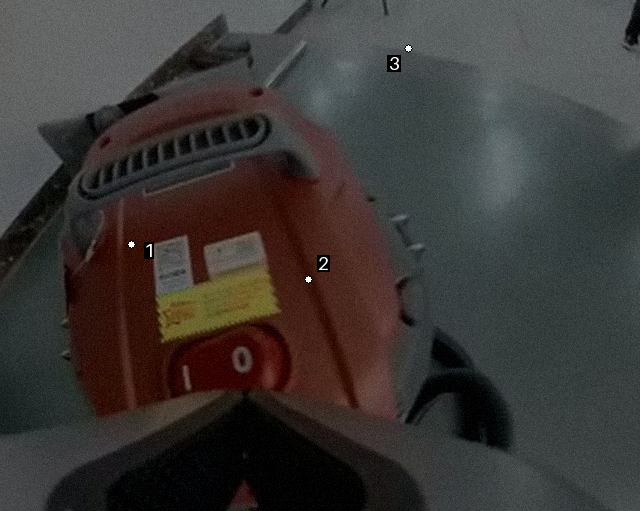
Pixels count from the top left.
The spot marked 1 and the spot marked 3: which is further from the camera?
spot marked 3
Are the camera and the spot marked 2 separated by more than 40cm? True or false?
false
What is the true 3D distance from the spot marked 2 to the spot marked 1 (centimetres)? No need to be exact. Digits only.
10
